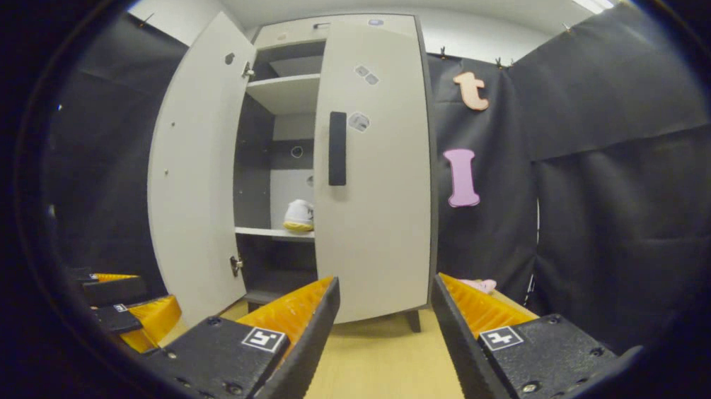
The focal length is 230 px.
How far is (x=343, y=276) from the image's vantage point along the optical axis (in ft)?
1.47

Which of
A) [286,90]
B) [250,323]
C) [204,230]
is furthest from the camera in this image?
[286,90]

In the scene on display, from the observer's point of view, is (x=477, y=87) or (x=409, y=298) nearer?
(x=409, y=298)

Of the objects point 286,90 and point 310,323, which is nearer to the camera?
point 310,323

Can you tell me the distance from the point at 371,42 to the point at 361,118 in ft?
0.85

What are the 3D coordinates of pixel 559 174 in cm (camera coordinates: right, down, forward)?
(93.7, -12.4, 72.1)

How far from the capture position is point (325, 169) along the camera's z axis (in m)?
0.43

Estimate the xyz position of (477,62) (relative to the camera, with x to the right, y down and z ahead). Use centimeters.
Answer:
(72.0, -95.2, 98.5)

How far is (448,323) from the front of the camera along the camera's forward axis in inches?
3.69

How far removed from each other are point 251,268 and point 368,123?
0.54 m

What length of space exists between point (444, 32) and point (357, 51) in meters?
1.19

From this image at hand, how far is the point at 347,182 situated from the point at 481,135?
0.87 metres

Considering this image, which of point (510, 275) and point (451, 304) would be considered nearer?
point (451, 304)

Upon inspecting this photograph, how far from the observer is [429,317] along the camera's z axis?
55.4 cm

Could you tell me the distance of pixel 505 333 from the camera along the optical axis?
0.06 metres

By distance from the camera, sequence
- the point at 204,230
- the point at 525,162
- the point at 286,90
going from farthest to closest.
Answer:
1. the point at 525,162
2. the point at 286,90
3. the point at 204,230

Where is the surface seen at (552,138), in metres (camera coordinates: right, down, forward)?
(0.929, -0.324, 0.737)

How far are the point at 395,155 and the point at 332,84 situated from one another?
0.750ft

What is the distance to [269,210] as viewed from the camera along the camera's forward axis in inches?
30.33

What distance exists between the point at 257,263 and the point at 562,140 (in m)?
1.34

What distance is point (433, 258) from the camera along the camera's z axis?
1.579 feet

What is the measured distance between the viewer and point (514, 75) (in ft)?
2.98

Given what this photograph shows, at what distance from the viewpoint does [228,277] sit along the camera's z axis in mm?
450
